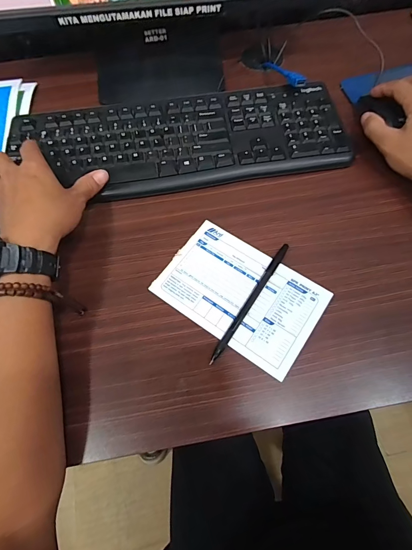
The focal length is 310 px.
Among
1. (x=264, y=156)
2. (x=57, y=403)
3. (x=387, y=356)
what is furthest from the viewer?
(x=264, y=156)

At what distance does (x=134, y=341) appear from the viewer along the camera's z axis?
311 millimetres

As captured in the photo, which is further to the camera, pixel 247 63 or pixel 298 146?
pixel 247 63

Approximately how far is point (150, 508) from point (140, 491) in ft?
0.166

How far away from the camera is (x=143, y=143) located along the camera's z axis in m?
0.394

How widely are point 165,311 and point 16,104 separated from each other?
39.7cm

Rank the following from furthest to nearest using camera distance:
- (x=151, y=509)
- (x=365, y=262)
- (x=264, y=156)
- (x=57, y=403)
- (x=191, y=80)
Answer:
(x=151, y=509), (x=191, y=80), (x=264, y=156), (x=365, y=262), (x=57, y=403)

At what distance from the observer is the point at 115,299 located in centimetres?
32.7

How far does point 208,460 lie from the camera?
0.503 metres

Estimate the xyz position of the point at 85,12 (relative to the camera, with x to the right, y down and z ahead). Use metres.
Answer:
(-0.158, -0.342, 0.401)

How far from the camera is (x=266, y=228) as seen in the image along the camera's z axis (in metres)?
0.355

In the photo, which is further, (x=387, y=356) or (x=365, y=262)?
(x=365, y=262)

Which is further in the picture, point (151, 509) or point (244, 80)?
point (151, 509)

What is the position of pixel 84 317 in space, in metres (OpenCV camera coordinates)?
(-0.125, 0.044, 0.315)

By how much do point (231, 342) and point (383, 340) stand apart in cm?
15.0

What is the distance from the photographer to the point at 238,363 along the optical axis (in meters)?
0.297

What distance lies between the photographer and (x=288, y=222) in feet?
1.172

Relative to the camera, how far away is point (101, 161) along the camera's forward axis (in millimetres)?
383

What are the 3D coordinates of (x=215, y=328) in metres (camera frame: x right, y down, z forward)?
(0.009, 0.054, 0.310)

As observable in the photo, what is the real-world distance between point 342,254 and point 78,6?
45.3 cm

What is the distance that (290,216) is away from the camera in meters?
0.360

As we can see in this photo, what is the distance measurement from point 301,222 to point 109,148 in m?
0.257

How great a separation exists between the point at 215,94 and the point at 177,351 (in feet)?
1.156
